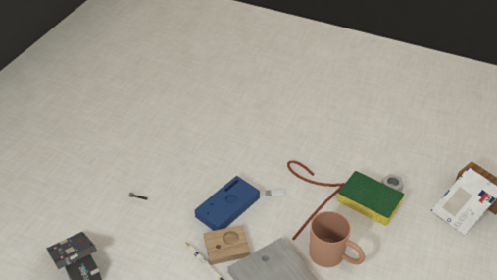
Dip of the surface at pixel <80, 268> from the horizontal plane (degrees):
0
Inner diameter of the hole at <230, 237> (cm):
3
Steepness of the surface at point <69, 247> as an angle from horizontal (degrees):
33
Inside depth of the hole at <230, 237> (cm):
1
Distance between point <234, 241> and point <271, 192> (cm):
14
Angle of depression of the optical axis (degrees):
44
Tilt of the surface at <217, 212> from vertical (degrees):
90
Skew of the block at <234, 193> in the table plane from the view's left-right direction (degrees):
48
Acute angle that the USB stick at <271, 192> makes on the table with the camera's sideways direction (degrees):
1
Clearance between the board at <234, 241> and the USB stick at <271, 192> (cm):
9
